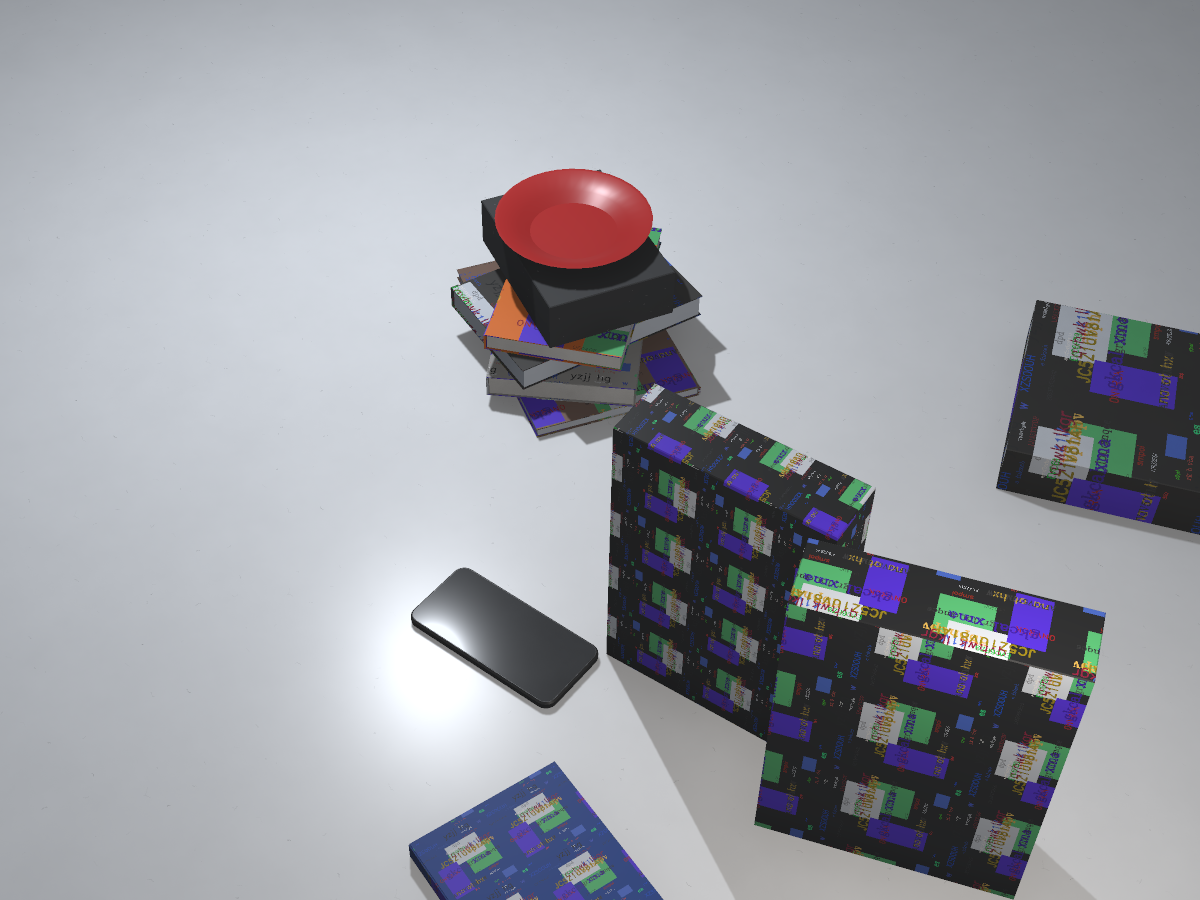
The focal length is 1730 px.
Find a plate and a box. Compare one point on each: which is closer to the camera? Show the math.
Plate: at (573, 218), depth ~ 159.2 cm
Box: at (714, 550), depth ~ 123.8 cm
Compare the depths: 123.8 < 159.2
Answer: box
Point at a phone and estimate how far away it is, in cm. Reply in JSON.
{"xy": [505, 637], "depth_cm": 140.9}
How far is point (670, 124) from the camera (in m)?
1.911
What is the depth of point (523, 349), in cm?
156.5
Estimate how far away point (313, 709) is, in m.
1.367
